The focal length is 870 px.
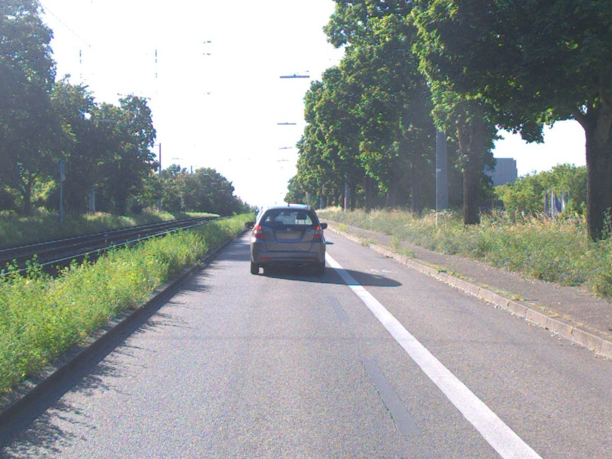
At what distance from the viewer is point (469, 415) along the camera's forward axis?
21.3 ft

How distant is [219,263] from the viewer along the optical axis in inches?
870

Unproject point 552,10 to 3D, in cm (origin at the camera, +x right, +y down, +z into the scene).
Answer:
(445, -377, 1571)

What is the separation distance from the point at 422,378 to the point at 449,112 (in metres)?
21.5

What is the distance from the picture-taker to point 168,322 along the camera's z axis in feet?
37.5

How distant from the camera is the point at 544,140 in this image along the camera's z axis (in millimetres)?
30276

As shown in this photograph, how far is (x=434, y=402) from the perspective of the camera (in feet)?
23.0

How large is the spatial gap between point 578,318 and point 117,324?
5.90 meters

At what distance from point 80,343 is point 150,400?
6.84ft

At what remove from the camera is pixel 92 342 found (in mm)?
8837

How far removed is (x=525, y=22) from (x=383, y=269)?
6.41m

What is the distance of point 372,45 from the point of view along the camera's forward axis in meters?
45.9

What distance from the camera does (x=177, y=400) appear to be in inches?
270

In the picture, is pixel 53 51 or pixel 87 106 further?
pixel 87 106

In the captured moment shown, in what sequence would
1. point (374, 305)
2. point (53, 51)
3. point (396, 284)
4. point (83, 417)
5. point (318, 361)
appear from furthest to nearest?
1. point (53, 51)
2. point (396, 284)
3. point (374, 305)
4. point (318, 361)
5. point (83, 417)

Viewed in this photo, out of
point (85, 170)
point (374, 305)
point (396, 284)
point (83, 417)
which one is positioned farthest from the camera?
point (85, 170)

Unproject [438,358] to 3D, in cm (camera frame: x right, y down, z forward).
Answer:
(135, 125, 896)

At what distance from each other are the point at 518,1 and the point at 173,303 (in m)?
8.65

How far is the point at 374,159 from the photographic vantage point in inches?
2177

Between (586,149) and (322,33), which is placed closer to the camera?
(586,149)

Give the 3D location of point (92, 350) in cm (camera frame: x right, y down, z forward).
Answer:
(-209, 113, 858)

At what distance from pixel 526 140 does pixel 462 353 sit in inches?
873

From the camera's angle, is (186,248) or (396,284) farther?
(186,248)
